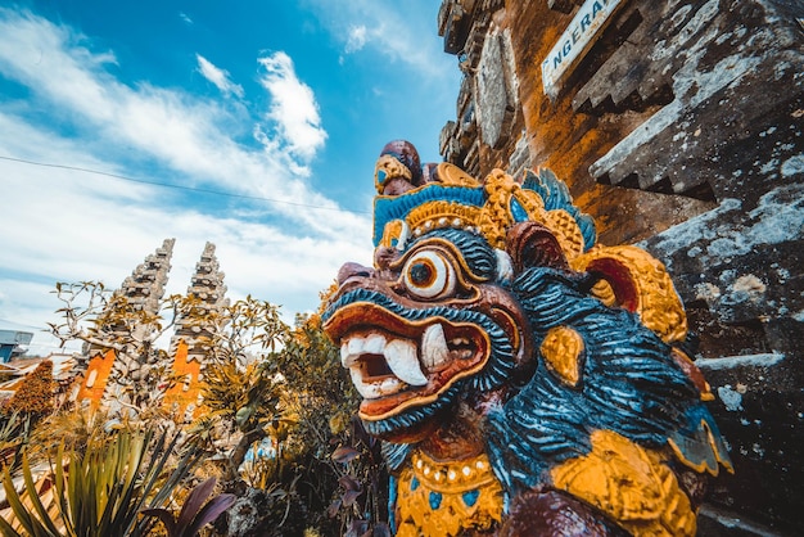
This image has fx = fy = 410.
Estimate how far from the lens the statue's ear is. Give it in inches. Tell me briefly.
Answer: The camera is 26.9 inches from the statue's ear.
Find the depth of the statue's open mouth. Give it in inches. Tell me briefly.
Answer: Looks like 24.4 inches.
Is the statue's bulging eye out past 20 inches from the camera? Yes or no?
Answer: yes
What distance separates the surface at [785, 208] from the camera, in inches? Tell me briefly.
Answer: 27.5 inches from the camera.
